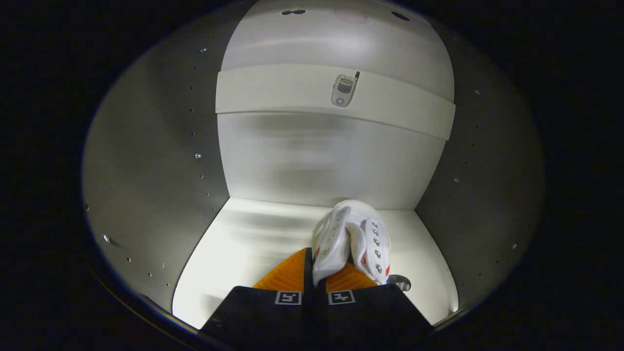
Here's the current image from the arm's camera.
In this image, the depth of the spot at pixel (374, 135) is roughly 18.0 cm.
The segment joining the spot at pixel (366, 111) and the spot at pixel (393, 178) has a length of 11.5 cm.
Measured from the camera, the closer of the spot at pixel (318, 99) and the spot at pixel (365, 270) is the spot at pixel (365, 270).
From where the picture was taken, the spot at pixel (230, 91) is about 14.8 cm away.
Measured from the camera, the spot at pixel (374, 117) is 16.6 cm away.
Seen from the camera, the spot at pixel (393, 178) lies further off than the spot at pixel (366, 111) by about 5.2 cm.
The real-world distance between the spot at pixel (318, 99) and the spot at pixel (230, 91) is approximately 11.3 cm.
